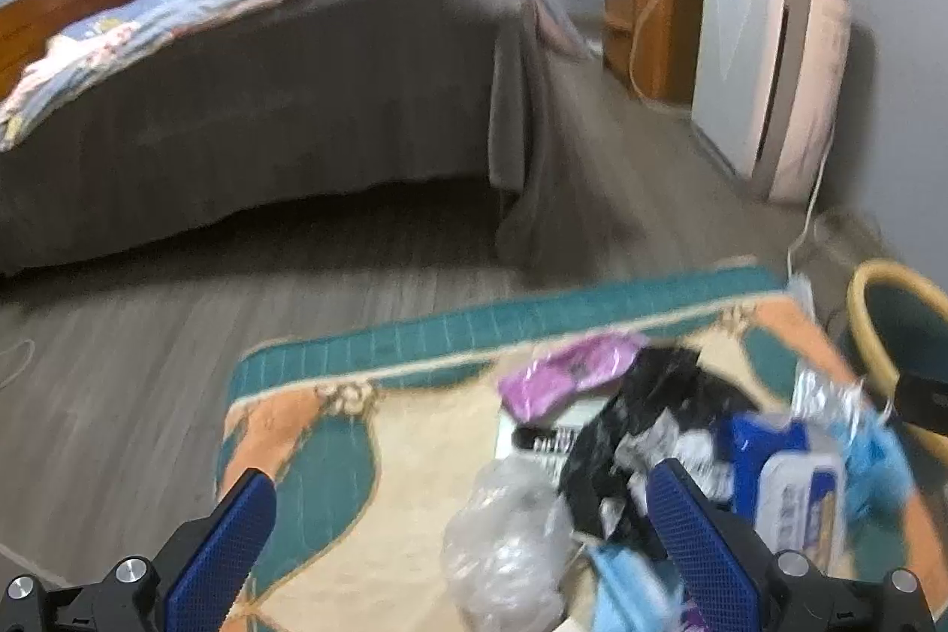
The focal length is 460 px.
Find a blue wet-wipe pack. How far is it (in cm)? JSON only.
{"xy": [793, 491], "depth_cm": 18.4}
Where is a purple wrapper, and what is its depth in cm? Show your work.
Position in the image: (567, 363)
Opposite edges: (563, 348), (585, 390)
Size in pixels = √((585 − 563)² + (390 − 348)²) = 47 px
Physical size ≈ 3.2 cm
Depth = focal length × physical size / size in pixels = 460 × 3.2 / 47 = 31.3 cm
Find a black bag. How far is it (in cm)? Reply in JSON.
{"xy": [644, 422], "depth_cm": 23.3}
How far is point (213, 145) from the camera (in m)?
0.682
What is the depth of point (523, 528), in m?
0.215
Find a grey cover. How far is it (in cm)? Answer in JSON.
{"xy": [253, 93], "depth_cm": 62.6}
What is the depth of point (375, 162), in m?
0.701
